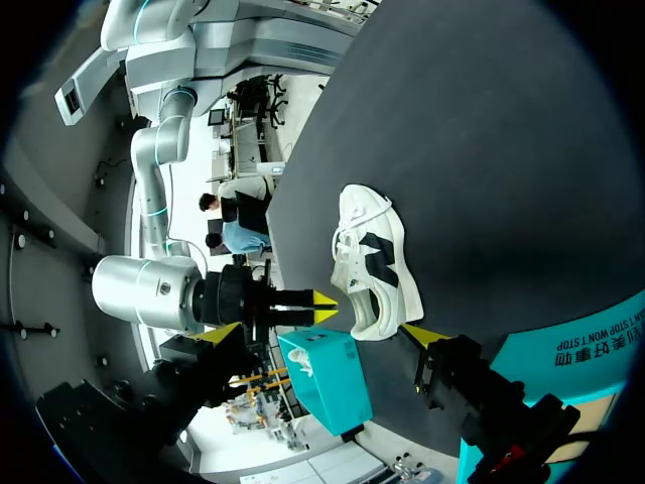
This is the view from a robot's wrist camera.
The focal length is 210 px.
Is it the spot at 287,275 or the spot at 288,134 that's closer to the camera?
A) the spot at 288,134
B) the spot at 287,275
B

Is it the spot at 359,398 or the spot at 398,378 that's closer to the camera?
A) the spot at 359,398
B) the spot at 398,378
B

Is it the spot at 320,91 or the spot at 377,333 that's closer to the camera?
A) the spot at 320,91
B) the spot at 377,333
B

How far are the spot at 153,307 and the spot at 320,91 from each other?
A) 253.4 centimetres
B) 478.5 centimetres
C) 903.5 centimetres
A

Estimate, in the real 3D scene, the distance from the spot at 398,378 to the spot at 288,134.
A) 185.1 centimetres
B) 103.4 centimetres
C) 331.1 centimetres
C

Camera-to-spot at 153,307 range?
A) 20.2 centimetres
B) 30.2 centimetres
A

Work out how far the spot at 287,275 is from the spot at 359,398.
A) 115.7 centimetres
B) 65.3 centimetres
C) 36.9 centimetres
B

